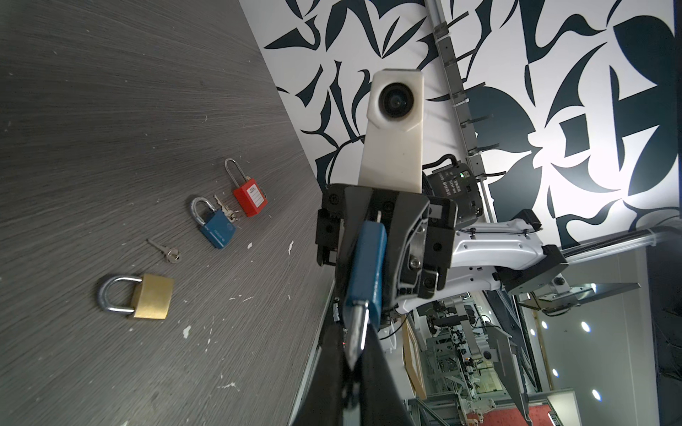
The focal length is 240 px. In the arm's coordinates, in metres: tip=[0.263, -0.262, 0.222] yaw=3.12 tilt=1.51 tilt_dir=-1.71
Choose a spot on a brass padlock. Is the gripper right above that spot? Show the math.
Brass padlock: at (150, 304)
Going straight down, the gripper lands: below the picture
Gap right in the picture: about 0.004 m
Gap up in the picture: about 0.080 m
Picture right, in the arm's axes = (cos(yaw), sin(yaw)) = (cos(3.12), sin(3.12)) = (-1.000, 0.022)
Picture up, in the arm's axes = (-sin(yaw), cos(yaw)) = (-0.022, -1.000)
Move = gap right * picture right + gap up * picture up = 0.004 * (-1.000, 0.022) + 0.080 * (-0.022, -1.000) = (-0.006, -0.080) m
New position = tip + move = (0.263, -0.262) + (-0.006, -0.080) = (0.257, -0.342) m
Length of the move = sqrt((-0.006)^2 + (-0.080)^2) = 0.080 m
Lined up (within 0.02 m)? 0.080 >= 0.02, so no
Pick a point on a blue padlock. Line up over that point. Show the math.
Blue padlock: at (218, 229)
Going straight down, the gripper lands: below the picture
Gap right in the picture: about 0.017 m
Gap up in the picture: about 0.184 m
Picture right, in the arm's axes = (cos(yaw), sin(yaw)) = (cos(3.12), sin(3.12)) = (-1.000, 0.022)
Picture up, in the arm's axes = (-sin(yaw), cos(yaw)) = (-0.022, -1.000)
Move = gap right * picture right + gap up * picture up = 0.017 * (-1.000, 0.022) + 0.184 * (-0.022, -1.000) = (-0.021, -0.184) m
New position = tip + move = (0.263, -0.262) + (-0.021, -0.184) = (0.242, -0.446) m
Length of the move = sqrt((-0.021)^2 + (-0.184)^2) = 0.185 m
Lined up before the move (within 0.02 m)? 0.185 >= 0.02, so no
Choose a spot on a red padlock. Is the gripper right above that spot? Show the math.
Red padlock: at (252, 198)
Going straight down, the gripper lands: below the picture
Gap right in the picture: about 0.029 m
Gap up in the picture: about 0.263 m
Picture right, in the arm's axes = (cos(yaw), sin(yaw)) = (cos(3.12), sin(3.12)) = (-1.000, 0.022)
Picture up, in the arm's axes = (-sin(yaw), cos(yaw)) = (-0.022, -1.000)
Move = gap right * picture right + gap up * picture up = 0.029 * (-1.000, 0.022) + 0.263 * (-0.022, -1.000) = (-0.035, -0.262) m
New position = tip + move = (0.263, -0.262) + (-0.035, -0.262) = (0.228, -0.524) m
Length of the move = sqrt((-0.035)^2 + (-0.262)^2) = 0.264 m
Lined up (within 0.02 m)? 0.264 >= 0.02, so no
